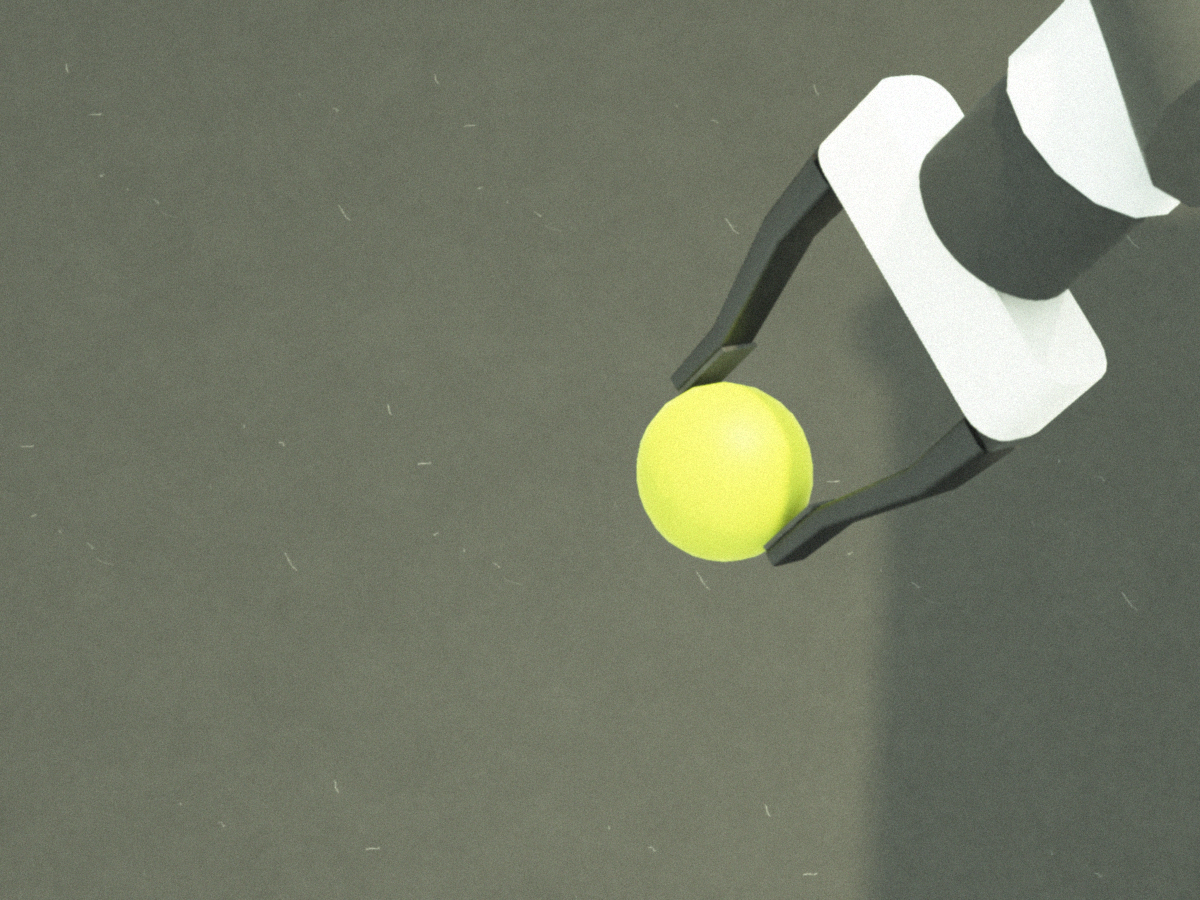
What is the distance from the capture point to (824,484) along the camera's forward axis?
2217 mm

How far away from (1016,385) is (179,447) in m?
1.424

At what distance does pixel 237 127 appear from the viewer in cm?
241.7

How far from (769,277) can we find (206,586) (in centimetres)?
125.9

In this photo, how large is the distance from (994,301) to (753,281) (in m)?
0.116

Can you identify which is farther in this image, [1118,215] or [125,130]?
[125,130]

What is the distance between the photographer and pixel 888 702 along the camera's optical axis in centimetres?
212.8

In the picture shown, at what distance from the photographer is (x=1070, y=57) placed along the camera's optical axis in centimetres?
87.4

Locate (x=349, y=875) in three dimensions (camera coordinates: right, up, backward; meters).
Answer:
(-0.180, -0.306, -2.097)

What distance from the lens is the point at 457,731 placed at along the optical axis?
7.033 ft

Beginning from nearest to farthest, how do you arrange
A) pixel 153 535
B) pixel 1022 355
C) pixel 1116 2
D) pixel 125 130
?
pixel 1116 2 < pixel 1022 355 < pixel 153 535 < pixel 125 130

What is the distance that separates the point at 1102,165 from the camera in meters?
0.880

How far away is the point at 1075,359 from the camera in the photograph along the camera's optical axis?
3.062ft

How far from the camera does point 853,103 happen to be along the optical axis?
93.75 inches

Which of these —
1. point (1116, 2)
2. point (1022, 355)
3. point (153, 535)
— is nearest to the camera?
point (1116, 2)

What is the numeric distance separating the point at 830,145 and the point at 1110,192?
0.394ft

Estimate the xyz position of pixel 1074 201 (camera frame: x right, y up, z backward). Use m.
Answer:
(0.145, 0.076, -0.895)

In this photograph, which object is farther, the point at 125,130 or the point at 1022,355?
the point at 125,130

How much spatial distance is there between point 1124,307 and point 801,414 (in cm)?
26.7

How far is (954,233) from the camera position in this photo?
0.921m

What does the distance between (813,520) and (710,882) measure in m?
1.094

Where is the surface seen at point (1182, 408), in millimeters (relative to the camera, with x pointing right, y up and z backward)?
(444, 32, -2225)
